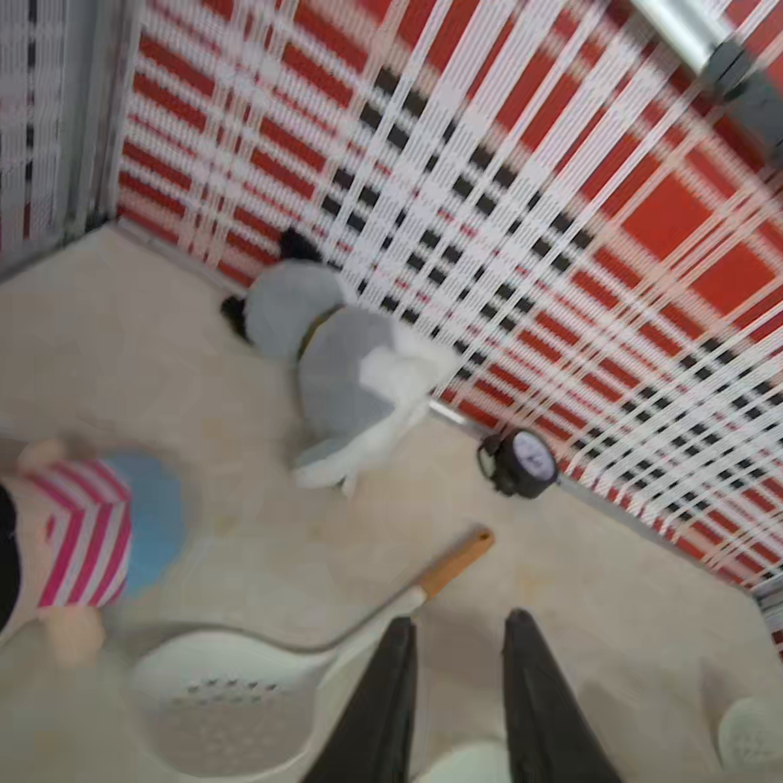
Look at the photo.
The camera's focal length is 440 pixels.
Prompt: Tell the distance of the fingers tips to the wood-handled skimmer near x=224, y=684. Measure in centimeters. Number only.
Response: 28.8

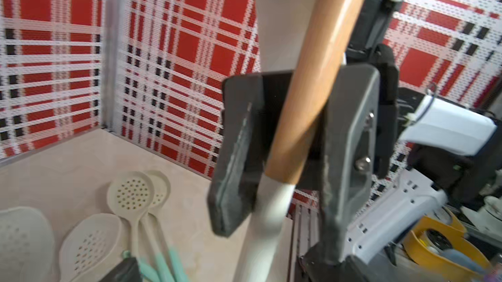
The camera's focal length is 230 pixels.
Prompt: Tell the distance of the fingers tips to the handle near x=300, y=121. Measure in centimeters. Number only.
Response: 6.3

